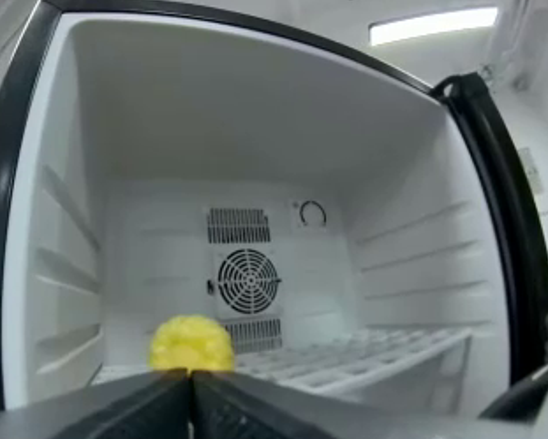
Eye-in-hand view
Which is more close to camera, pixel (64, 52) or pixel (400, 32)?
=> Pixel (64, 52)
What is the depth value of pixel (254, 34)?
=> 177 mm
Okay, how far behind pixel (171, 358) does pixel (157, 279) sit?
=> 159 mm
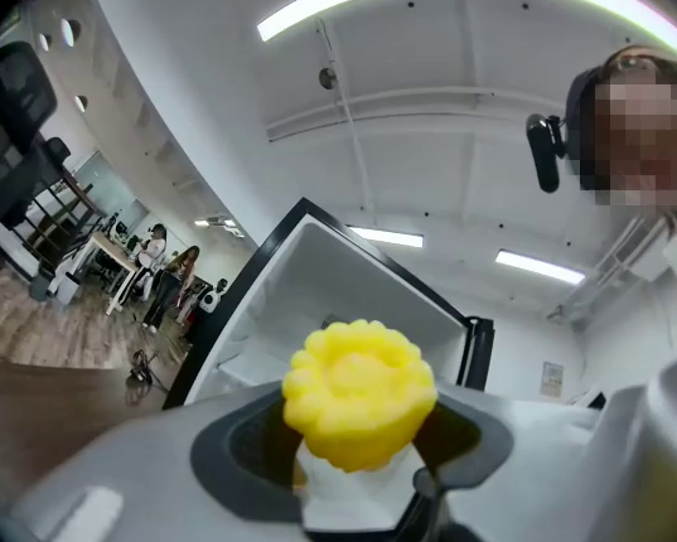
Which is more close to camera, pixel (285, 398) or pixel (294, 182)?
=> Pixel (285, 398)
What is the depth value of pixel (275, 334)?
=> 406 mm
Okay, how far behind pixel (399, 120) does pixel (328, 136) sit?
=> 537 mm
